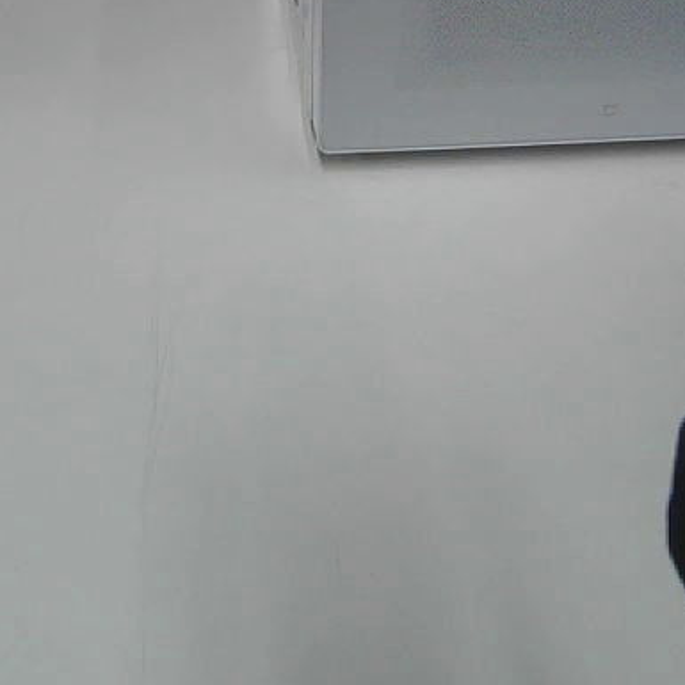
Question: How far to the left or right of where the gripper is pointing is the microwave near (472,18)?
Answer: 87mm right

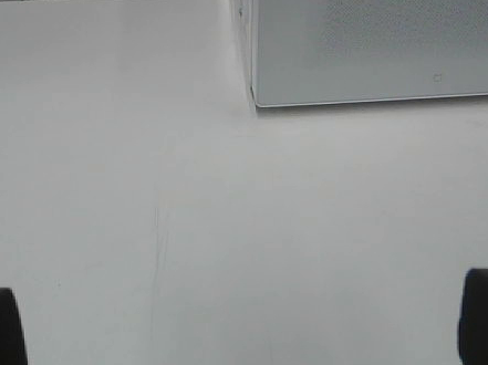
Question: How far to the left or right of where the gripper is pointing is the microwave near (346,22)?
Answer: 95mm right

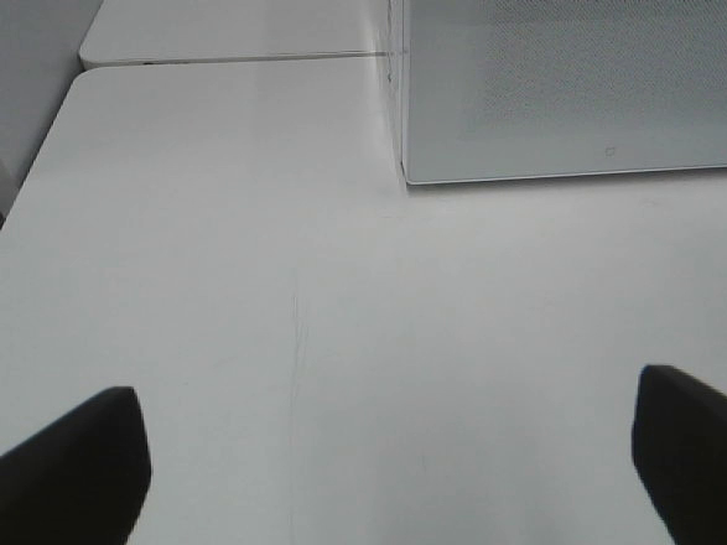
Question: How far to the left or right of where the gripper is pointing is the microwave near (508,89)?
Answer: 93mm right

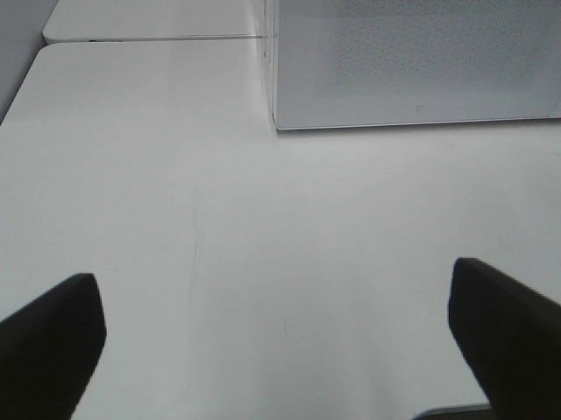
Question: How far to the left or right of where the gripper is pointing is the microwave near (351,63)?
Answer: 87mm right

